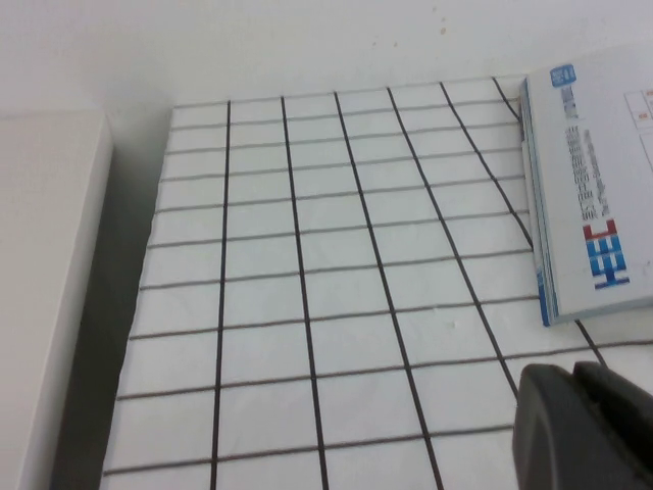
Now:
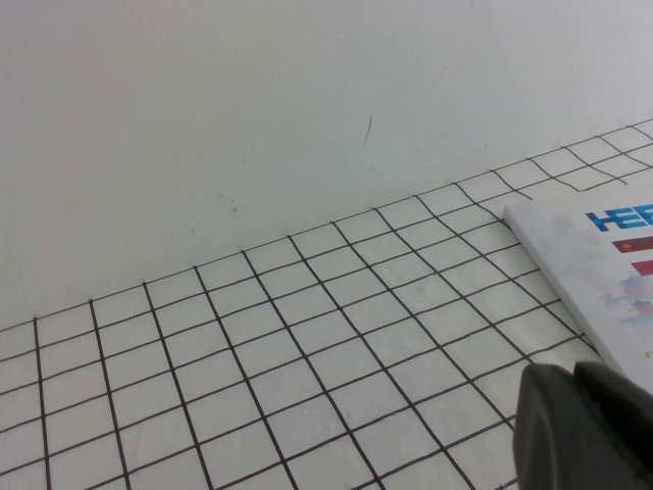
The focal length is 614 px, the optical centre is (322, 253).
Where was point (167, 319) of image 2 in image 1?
[357, 129]
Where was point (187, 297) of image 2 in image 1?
[379, 116]
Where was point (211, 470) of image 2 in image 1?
[380, 252]
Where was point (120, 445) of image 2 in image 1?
[296, 214]
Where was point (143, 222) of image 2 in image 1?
[355, 25]
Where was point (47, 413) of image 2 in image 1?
[233, 177]
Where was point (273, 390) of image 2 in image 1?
[455, 205]
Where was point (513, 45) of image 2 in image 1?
out of view
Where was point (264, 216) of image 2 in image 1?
[478, 51]
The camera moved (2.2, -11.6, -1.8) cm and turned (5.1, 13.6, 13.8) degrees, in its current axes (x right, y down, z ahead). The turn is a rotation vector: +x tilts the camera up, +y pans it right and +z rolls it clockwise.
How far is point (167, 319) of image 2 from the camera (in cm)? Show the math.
In image 1: (357, 129)
Lens distortion: small
With the camera's turn undone = (357, 129) rotated by (-5.1, -13.6, -13.8) degrees = (187, 196)
Shift in y = 196 - 319 = -123 px
Pixels from centre = 196 - 253 = -57 px
Depth = (focal length * move down - pixels from centre * move ahead) / shift = (614 * (-11.6) - (-57) * (-1.8)) / (-123) = (-7122.4 - 102.6) / (-123) = -7225 / (-123) = 58.7 cm
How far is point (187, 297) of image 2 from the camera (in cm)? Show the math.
In image 1: (379, 116)
Lens distortion: small
With the camera's turn undone = (379, 116) rotated by (-5.1, -13.6, -13.8) degrees = (206, 179)
Shift in y = 179 - 297 = -118 px
Pixels from centre = 179 - 253 = -74 px
Depth = (focal length * move down - pixels from centre * move ahead) / shift = (614 * (-11.6) - (-74) * (-1.8)) / (-118) = (-7122.4 - 133.2) / (-118) = -7255.6 / (-118) = 61.5 cm
